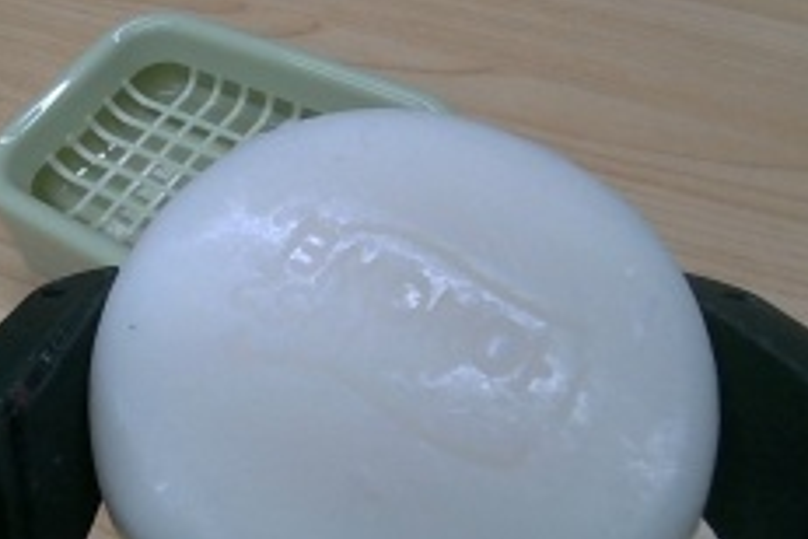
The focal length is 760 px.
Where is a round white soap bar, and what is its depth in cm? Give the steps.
Location: (407, 390)
Opposite edges: (92, 409), (715, 409)
Span in the image = 715 − 92 = 623 px
Physical span ≈ 6.2 cm
Depth = focal length × physical span ÷ span in the image = 760 × 6.2 ÷ 623 = 7.6 cm
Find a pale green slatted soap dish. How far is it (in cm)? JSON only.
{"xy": [180, 89], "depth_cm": 24.6}
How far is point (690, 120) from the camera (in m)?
0.228
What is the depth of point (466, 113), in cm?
24.2
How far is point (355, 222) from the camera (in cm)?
7.9
